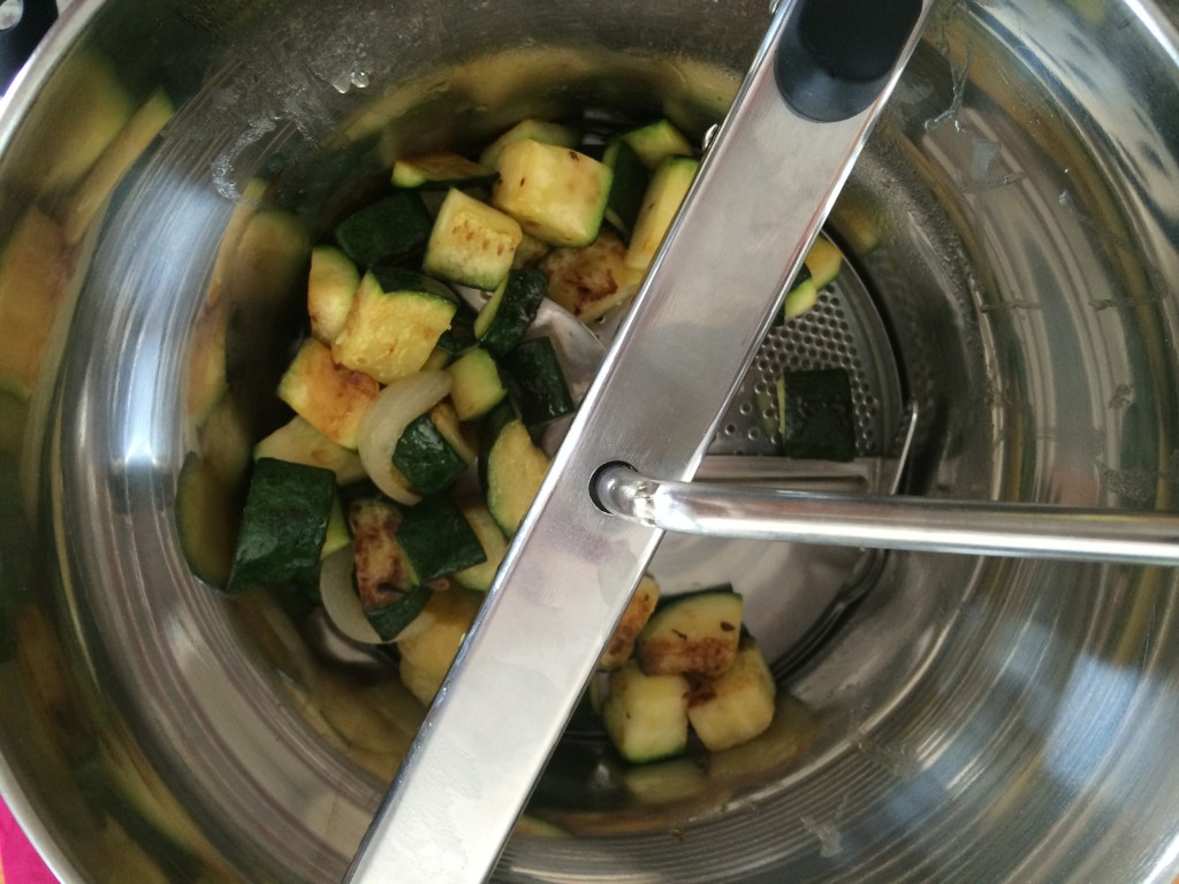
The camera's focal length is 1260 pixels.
Depth to the green zucchini skin at 282,524, please.
25.4 centimeters

Depth to the zucchini chunk at 385,570, please.
26.9 centimeters

Depth to the point at 200,587, please.
24.7 centimeters

Depth to the sliced onion at 394,425, please.
26.3 centimeters

